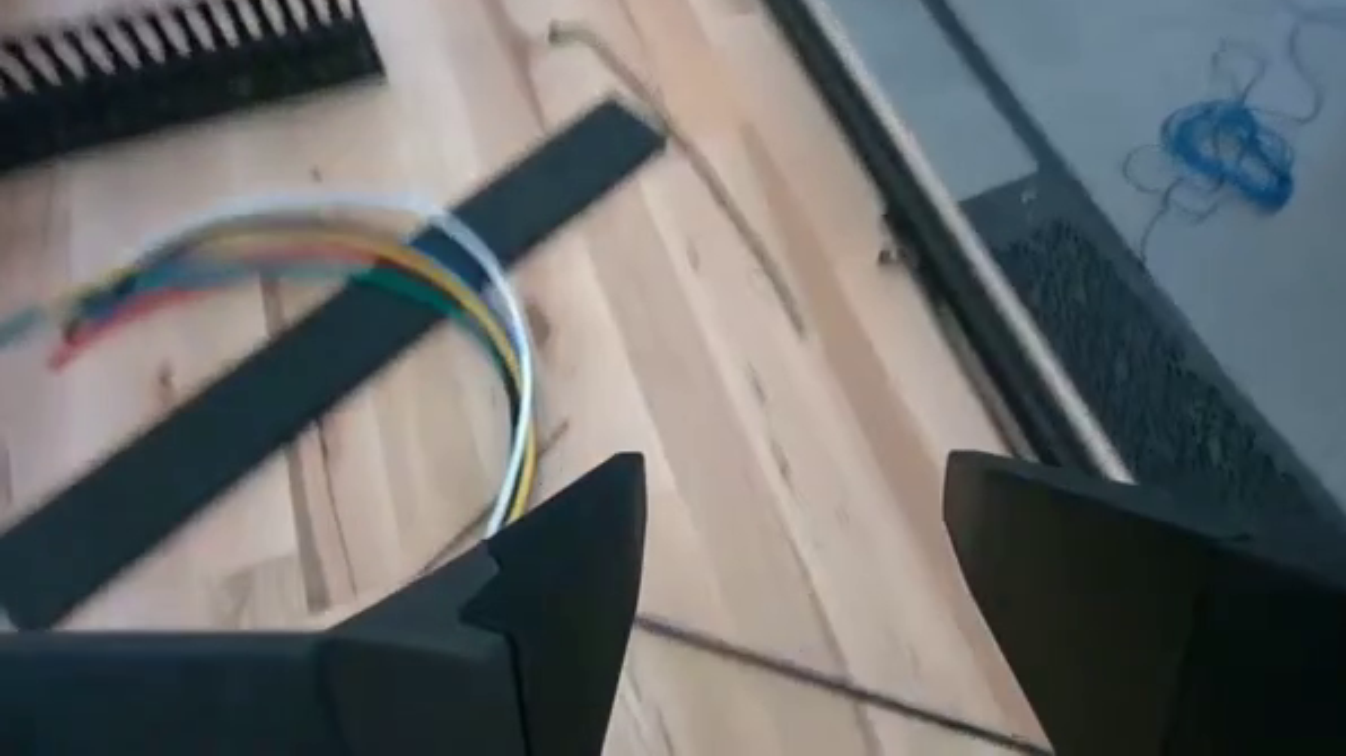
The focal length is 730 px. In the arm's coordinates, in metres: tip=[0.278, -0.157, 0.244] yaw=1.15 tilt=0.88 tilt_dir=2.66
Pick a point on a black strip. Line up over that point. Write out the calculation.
Black strip: at (163, 477)
Going straight down, the gripper lands at: (710, 668)
Gap right in the image ≈ -0.262 m
Gap up in the image ≈ 0.079 m
Image right, in the arm's axes = (cos(yaw), sin(yaw)) = (cos(1.15), sin(1.15)) = (0.408, 0.913)
Image up, in the arm's axes = (-sin(yaw), cos(yaw)) = (-0.913, 0.408)
Move = gap right · image right + gap up · image up = -0.262 · (0.408, 0.913) + 0.079 · (-0.913, 0.408) = (-0.179, -0.207) m
Target = tip + move = (0.278, -0.157) + (-0.179, -0.207) = (0.099, -0.364) m
Distance to move = √((-0.179)² + (-0.207)²) = 0.274 m
Already lined up (within 0.02 m)? 0.274 ≥ 0.02, so no
